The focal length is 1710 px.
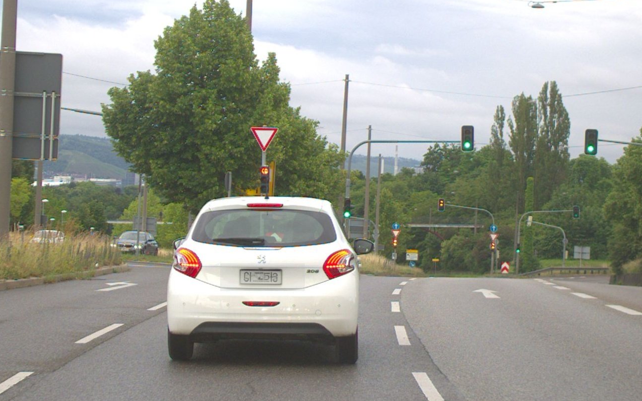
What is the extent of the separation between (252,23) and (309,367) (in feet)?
162

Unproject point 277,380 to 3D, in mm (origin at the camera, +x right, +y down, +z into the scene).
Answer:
(-341, 1404, 13341)

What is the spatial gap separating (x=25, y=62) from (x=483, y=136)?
35774 mm

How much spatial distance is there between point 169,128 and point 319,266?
49333mm

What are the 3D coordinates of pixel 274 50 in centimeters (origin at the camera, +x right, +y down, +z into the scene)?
(-169, -545, 6244)

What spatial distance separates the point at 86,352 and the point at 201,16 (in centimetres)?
4963

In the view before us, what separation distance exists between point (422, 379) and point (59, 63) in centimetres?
2439

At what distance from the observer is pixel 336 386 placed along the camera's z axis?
13.0 m

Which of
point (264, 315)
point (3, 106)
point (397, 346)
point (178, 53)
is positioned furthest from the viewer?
point (178, 53)

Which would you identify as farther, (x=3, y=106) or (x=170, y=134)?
(x=170, y=134)

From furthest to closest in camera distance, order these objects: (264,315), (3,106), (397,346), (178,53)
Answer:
(178,53)
(3,106)
(397,346)
(264,315)

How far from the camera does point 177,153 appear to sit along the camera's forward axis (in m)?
62.7

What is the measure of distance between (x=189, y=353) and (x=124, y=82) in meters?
50.0

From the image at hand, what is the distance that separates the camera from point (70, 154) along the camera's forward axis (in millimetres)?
36841

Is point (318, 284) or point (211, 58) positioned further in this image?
point (211, 58)

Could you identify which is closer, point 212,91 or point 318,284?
point 318,284

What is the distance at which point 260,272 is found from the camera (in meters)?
13.9

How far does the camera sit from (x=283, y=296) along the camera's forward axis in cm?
1387

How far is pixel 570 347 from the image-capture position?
56.0 feet

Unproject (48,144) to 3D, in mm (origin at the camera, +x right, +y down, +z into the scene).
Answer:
(-5902, -1218, 36814)

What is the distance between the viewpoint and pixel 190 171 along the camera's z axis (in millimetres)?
62498

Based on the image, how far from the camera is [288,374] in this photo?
13740mm

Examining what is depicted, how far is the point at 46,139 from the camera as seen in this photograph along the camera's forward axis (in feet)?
121
